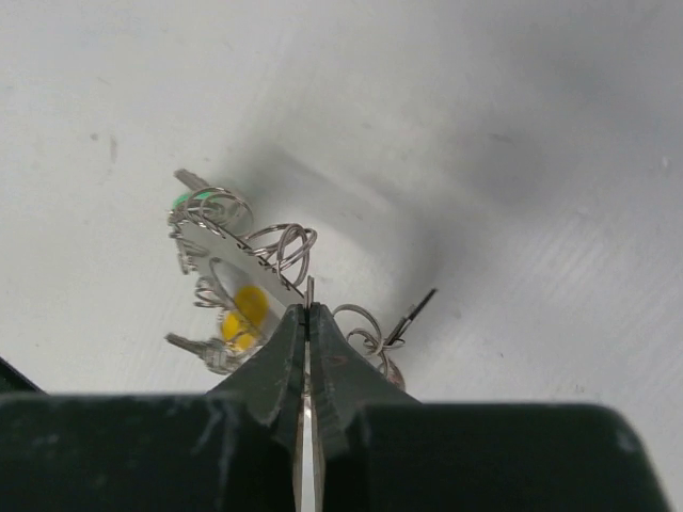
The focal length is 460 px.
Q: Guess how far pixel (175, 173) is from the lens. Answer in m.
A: 0.283 metres
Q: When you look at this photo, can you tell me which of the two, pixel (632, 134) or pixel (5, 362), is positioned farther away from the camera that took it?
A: pixel (5, 362)
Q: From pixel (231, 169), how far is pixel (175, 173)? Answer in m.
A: 0.040 metres
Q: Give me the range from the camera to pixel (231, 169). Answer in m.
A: 0.271 metres
